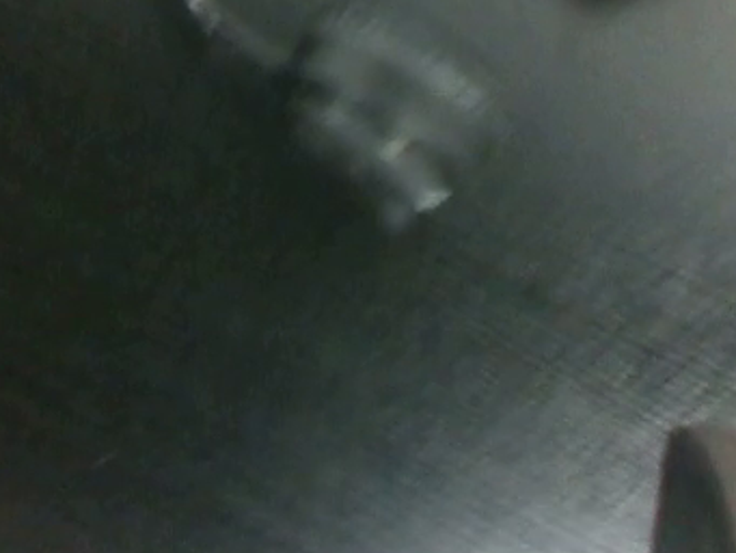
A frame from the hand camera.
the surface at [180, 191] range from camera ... 426 mm
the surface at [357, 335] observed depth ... 430 mm
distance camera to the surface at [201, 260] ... 426 mm
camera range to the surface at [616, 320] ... 441 mm
